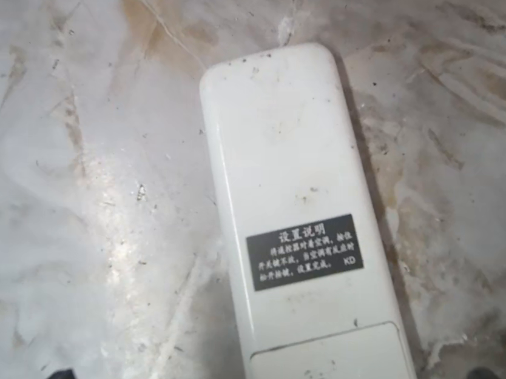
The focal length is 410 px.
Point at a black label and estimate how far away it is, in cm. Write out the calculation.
Location: (306, 251)
Endpoints: (251, 264), (357, 240)
Span in pixels = sqrt((357 - 251)**2 + (264 - 240)**2) = 109 px
Actual span ~ 3.7 cm
Depth = focal length * actual span / span in pixels = 410 * 3.7 / 109 = 13.9 cm
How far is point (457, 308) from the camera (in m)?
0.15
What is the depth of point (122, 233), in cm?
16.2
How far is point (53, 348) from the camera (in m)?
0.15
